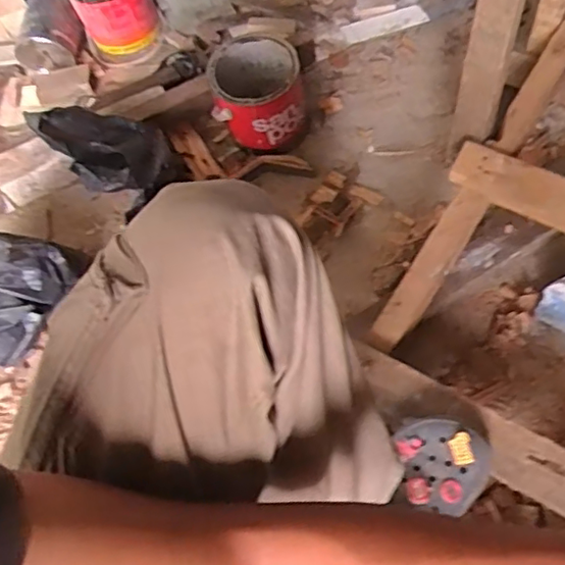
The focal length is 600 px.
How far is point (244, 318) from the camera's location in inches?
13.55

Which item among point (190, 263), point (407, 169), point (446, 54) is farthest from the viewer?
point (446, 54)

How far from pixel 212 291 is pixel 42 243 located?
2.243 feet

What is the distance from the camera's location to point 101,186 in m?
0.928

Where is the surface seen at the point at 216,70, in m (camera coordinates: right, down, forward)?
(-0.114, -0.369, 1.031)

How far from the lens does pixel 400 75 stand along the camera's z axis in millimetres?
1125

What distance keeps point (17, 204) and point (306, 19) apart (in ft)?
2.166

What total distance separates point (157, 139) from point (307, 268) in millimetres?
681

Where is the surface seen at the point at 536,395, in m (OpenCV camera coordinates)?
(0.346, 0.153, 0.797)

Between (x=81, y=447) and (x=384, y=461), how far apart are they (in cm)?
28.4

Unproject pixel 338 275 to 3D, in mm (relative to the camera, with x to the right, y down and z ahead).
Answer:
(87, -11, 928)

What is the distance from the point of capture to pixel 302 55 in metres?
1.099

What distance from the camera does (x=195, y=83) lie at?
1094 millimetres

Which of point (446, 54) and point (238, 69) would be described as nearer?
point (238, 69)

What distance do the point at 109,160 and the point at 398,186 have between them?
1.533 feet

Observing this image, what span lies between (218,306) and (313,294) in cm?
8.8

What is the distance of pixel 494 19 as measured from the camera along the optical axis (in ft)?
2.215

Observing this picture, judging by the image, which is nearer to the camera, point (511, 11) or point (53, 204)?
point (511, 11)

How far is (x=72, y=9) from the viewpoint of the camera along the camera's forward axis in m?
1.199

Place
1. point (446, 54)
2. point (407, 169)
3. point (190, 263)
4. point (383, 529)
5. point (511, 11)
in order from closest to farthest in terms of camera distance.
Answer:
point (190, 263) → point (383, 529) → point (511, 11) → point (407, 169) → point (446, 54)

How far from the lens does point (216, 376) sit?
35.5cm

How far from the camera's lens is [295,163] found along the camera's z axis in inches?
40.72
